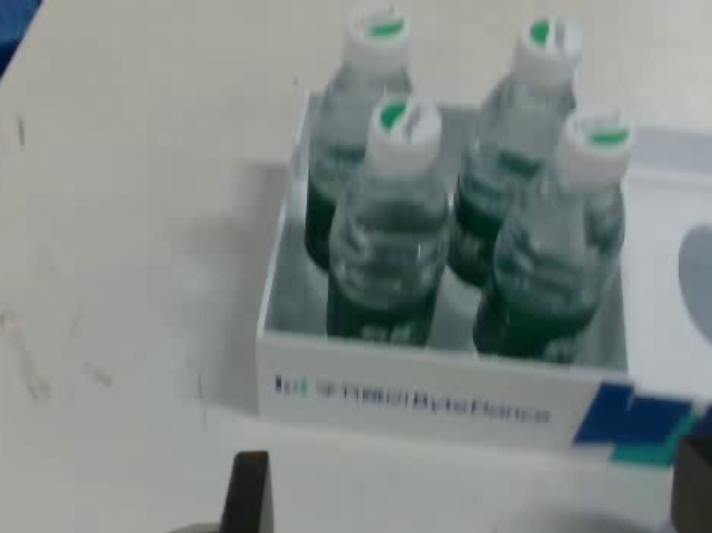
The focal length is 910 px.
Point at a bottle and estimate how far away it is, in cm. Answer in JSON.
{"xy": [392, 225], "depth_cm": 42.4}
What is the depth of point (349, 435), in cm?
52.8
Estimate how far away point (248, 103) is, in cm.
68.8
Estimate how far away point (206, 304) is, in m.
0.58
